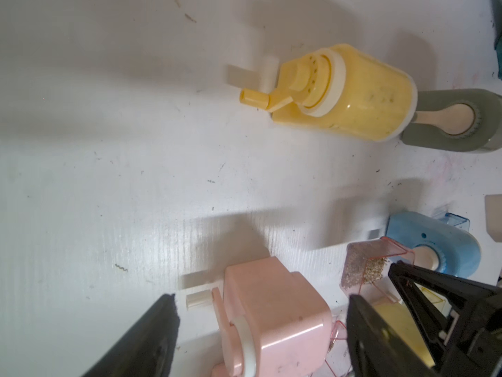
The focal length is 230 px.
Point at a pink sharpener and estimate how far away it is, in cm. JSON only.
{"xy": [276, 320], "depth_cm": 15.5}
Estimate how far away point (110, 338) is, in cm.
17.6
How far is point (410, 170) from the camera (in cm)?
30.3
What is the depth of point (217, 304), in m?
0.183
